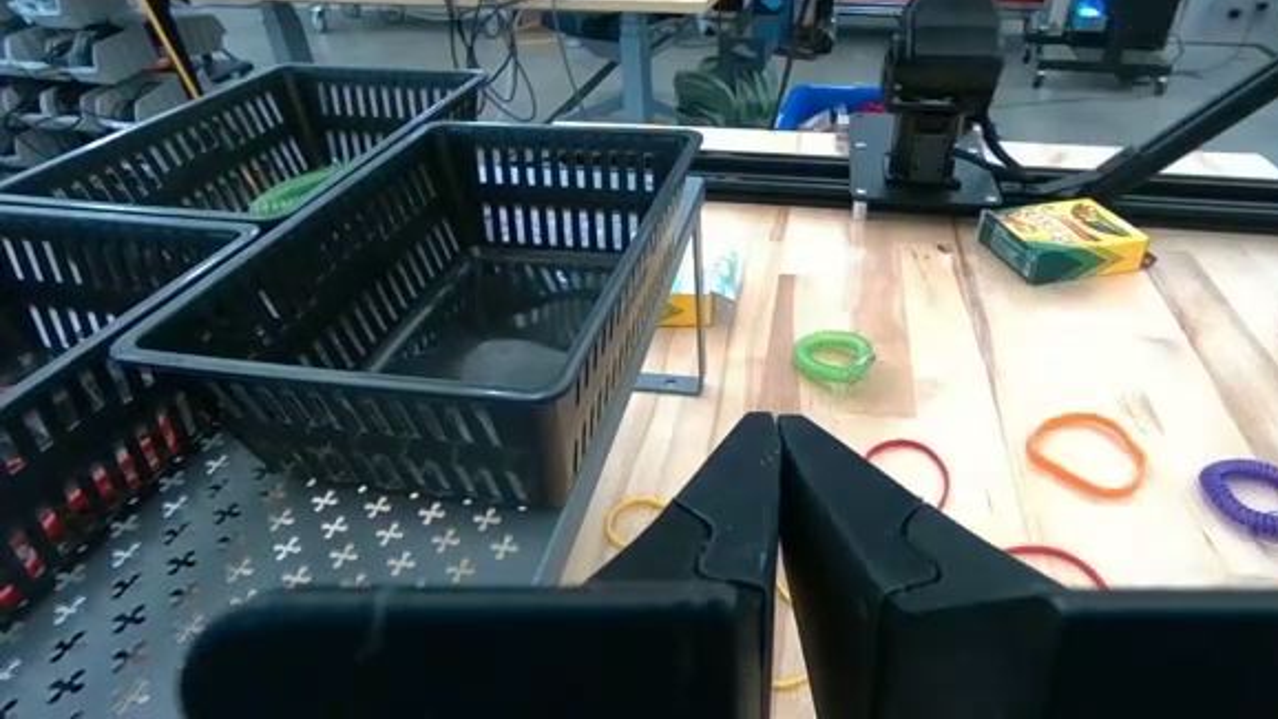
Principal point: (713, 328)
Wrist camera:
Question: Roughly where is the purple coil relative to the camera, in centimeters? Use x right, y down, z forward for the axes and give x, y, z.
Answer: [27.0, 9.5, 34.4]

